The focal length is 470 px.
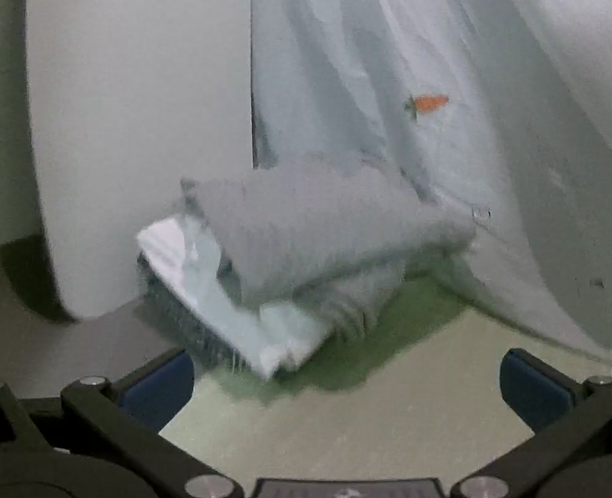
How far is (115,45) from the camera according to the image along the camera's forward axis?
51.5 cm

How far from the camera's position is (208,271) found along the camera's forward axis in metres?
0.497

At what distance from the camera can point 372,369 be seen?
52.4 centimetres

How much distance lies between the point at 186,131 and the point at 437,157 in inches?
14.07

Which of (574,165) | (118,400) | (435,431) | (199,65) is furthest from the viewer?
(199,65)

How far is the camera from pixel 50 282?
0.606 m

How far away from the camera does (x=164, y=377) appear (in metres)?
0.120

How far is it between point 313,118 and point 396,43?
0.179m

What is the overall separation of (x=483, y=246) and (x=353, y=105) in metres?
0.281

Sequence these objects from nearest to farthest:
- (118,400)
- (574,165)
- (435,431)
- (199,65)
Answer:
1. (118,400)
2. (435,431)
3. (574,165)
4. (199,65)

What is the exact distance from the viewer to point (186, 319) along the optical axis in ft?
1.817

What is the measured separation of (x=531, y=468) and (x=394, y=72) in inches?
25.18

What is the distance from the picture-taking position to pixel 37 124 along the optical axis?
1.524 feet

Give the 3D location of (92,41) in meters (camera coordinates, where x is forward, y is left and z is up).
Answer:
(0.488, 0.262, 0.245)

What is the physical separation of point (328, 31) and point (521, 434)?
1.969 ft

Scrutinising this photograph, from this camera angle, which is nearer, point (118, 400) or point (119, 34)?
point (118, 400)

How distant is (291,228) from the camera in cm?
48.3

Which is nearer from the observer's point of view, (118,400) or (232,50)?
(118,400)

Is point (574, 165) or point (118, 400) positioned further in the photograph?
point (574, 165)

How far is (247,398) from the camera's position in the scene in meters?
0.469

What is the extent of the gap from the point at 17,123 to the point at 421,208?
1.764 feet

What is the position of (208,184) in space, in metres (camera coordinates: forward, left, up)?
(0.525, 0.111, 0.072)

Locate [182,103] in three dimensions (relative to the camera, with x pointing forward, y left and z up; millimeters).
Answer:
(627, 175, 202)
